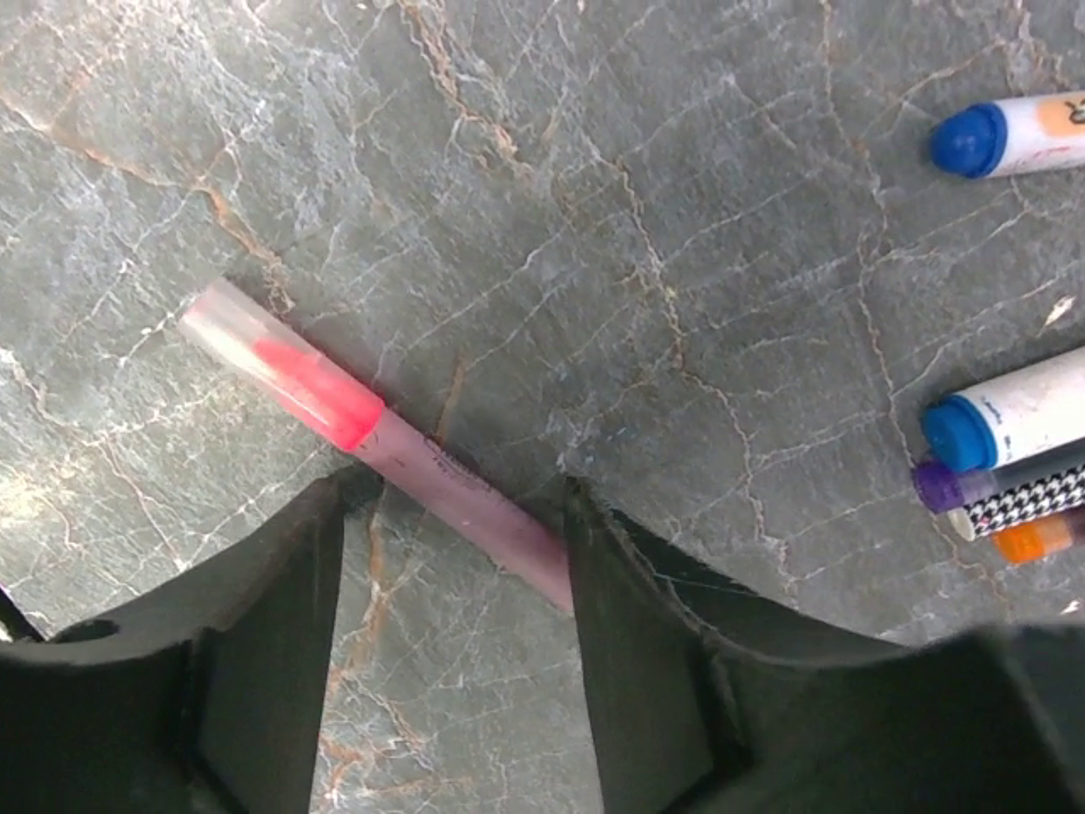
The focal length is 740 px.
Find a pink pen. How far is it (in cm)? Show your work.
Location: (392, 445)
Opposite edges: (373, 467), (406, 422)
Size in pixels = √((406 − 373)² + (467 − 422)²) = 56 px
Physical size ≈ 1.1 cm
Distance from the camera = focal length × physical size / size in pixels = 740 × 1.1 / 56 = 14.5 cm
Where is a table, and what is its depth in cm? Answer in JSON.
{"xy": [697, 223], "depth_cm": 13.0}
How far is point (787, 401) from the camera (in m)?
0.14
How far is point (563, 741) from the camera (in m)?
0.18
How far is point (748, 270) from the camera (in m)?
0.13
